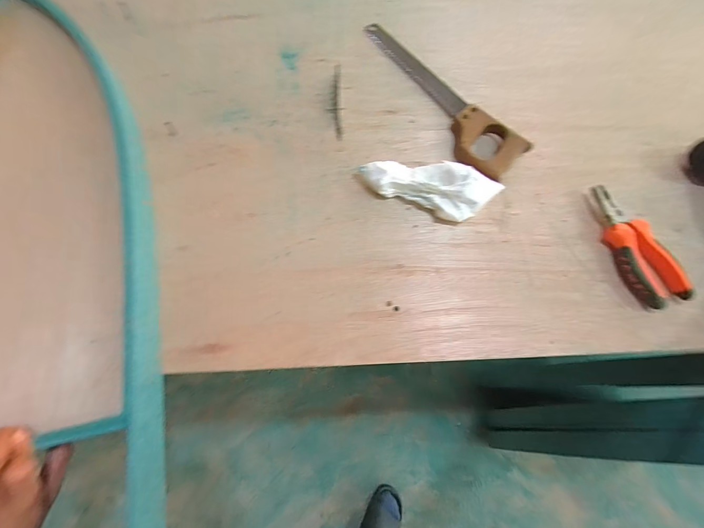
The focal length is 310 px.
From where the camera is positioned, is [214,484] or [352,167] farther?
[214,484]

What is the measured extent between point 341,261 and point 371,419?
0.880 m

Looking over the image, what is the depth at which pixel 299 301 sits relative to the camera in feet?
1.315

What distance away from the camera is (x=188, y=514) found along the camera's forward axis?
0.973 m

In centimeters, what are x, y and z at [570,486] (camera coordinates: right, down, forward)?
(70.8, 72.3, 99.8)

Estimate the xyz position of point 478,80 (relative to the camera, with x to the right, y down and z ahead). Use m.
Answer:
(0.223, -0.324, 0.541)

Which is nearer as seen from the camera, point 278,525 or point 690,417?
point 690,417

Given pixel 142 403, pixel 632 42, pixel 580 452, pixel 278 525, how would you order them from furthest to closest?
1. pixel 278 525
2. pixel 580 452
3. pixel 632 42
4. pixel 142 403

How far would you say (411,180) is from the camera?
1.423ft

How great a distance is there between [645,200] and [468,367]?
2.462 ft

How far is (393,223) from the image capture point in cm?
44.3

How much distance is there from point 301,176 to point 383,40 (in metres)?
0.315

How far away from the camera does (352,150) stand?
480 millimetres

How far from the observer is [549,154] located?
0.482 meters

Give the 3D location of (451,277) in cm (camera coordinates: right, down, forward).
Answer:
(13.5, 1.8, 41.6)

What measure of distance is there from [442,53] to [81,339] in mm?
704

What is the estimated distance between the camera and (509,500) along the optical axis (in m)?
1.005

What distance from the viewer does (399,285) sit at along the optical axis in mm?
412

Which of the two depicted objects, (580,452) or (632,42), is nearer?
(632,42)

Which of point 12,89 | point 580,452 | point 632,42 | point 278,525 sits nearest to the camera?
point 12,89

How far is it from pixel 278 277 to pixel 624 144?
22.40 inches

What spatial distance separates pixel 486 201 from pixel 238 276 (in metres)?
0.358

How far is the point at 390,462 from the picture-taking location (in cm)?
104.8
